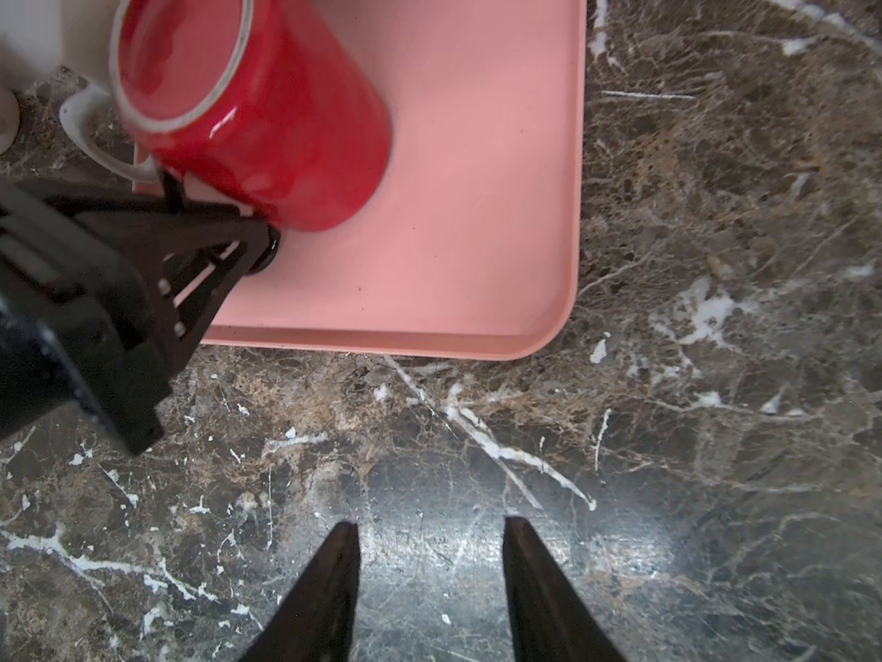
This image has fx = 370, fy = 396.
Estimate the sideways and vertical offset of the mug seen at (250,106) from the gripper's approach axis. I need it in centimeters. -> left by 6.0 cm, then up by 9.4 cm
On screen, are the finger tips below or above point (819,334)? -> below
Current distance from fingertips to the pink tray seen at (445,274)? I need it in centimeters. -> 12.5 cm
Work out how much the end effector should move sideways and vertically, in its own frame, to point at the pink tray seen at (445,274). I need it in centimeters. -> right by 0.9 cm, then up by 2.4 cm
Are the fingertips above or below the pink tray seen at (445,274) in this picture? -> below
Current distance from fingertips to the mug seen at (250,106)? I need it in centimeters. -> 14.0 cm
